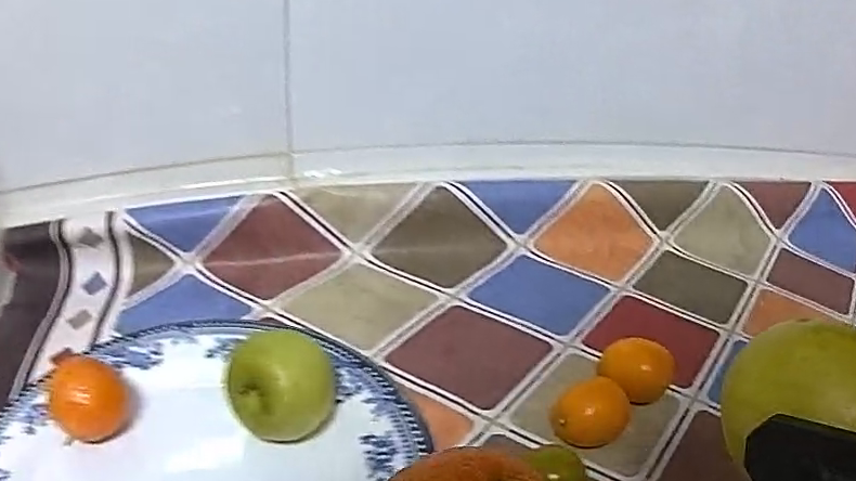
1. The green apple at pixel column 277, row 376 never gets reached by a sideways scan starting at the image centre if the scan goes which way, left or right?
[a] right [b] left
a
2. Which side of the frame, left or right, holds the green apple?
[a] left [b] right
a
